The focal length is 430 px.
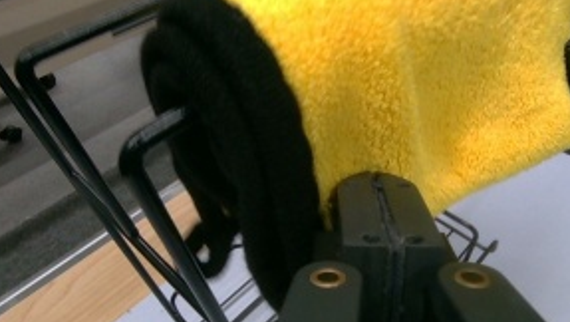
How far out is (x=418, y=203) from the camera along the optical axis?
0.088m

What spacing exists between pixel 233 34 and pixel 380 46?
0.038 m

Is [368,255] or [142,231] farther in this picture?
[142,231]

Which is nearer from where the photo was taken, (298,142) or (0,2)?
(298,142)

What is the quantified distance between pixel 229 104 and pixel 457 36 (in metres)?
0.069

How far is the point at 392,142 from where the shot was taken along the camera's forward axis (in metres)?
0.112

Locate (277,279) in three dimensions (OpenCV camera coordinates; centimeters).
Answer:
(-0.2, 2.8, 10.1)

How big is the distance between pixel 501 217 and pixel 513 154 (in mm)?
267

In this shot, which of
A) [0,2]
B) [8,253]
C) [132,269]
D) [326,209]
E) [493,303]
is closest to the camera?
[493,303]

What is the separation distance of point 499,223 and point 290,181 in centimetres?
32.5

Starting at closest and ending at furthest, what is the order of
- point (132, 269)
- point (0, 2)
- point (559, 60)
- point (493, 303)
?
point (493, 303)
point (559, 60)
point (132, 269)
point (0, 2)

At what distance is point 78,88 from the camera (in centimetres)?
180.9

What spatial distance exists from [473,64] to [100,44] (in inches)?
54.32

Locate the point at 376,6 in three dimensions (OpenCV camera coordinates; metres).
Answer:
(0.024, -0.039, 0.111)

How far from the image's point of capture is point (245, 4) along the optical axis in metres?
0.105

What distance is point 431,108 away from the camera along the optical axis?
0.127m

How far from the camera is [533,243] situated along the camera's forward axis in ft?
1.142

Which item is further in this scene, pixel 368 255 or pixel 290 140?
pixel 290 140

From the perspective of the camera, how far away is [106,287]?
15.56 inches

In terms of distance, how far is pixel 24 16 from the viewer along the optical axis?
1.177 m

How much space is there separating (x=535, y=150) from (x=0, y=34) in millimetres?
1324

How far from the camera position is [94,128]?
1.603 m

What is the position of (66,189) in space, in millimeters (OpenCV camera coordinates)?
(-671, 91, 1398)
